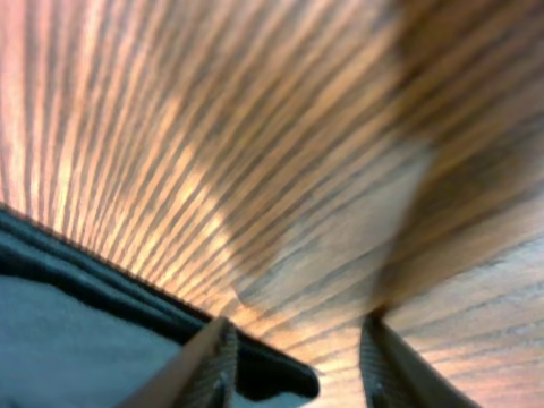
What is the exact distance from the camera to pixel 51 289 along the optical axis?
11.8 centimetres

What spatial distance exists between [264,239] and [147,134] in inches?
1.21

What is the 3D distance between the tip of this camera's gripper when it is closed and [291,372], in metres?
0.05

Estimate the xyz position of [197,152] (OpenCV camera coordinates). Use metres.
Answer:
(-0.012, -0.009, 0.062)

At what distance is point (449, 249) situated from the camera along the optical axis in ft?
0.21

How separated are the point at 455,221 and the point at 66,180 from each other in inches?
3.01

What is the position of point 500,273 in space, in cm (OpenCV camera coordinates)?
(4.2, 1.3, 6.5)

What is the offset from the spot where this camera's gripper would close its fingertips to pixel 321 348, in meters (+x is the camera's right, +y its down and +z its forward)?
(0.010, 0.012, 0.022)

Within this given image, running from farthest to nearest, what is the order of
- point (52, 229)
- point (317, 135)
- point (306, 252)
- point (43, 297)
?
point (43, 297) → point (52, 229) → point (306, 252) → point (317, 135)

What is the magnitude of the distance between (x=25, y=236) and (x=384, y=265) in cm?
9.4

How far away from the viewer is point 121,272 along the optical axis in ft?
0.36

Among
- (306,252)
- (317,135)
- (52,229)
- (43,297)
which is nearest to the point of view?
(317,135)

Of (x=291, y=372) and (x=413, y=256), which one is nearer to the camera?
(x=413, y=256)

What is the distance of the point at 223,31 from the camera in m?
0.04

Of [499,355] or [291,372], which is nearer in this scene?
[499,355]

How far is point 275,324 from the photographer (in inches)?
4.35

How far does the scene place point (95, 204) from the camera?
8.4 centimetres

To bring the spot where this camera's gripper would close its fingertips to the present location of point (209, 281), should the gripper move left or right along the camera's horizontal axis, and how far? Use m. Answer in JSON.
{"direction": "left", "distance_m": 0.023}

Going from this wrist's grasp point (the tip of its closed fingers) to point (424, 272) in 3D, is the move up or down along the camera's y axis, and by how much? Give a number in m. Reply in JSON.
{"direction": "up", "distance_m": 0.021}

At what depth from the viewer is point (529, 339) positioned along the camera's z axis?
0.263 feet

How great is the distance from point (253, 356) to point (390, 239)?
3.40 inches

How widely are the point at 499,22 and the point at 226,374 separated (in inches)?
3.34

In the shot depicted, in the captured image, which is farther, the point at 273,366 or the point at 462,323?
the point at 273,366

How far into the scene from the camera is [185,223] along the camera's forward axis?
0.08 m

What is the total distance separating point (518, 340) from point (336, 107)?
2.92 inches

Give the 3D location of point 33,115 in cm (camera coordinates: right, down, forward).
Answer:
(-4.1, -1.5, 6.6)

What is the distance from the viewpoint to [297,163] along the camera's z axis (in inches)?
2.29
